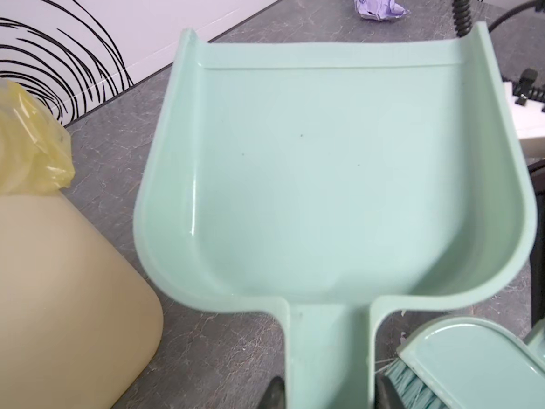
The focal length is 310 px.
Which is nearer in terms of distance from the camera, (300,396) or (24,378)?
(300,396)

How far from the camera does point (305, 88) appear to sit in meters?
0.152

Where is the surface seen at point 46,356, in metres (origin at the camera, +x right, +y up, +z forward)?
(-0.125, -0.081, 0.204)

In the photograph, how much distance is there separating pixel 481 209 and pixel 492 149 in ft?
0.076

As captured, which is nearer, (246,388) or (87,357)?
(87,357)

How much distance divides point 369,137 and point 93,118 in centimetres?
49.9

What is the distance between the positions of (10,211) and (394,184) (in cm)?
17.3

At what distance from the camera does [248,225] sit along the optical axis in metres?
0.140

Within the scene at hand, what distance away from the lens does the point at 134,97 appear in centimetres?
54.4

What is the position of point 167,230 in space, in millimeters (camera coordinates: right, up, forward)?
(-38, -9, 129)

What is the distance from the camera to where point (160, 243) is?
121 mm

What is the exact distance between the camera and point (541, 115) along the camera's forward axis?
150 mm

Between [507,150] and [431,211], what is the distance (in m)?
0.036

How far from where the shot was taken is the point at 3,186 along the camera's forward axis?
0.162 metres

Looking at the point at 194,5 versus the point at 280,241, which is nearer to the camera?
the point at 280,241

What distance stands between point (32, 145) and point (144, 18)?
46.7 centimetres

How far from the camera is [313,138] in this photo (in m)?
0.144

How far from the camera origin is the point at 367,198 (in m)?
0.133

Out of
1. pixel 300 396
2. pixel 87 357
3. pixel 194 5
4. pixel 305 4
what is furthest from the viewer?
pixel 305 4

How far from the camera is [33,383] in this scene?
20.6 centimetres

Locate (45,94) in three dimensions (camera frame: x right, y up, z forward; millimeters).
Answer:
(-322, 149, 534)

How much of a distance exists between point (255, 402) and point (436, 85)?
26.1 cm

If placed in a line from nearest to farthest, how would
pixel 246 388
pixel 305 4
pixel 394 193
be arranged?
pixel 394 193, pixel 246 388, pixel 305 4
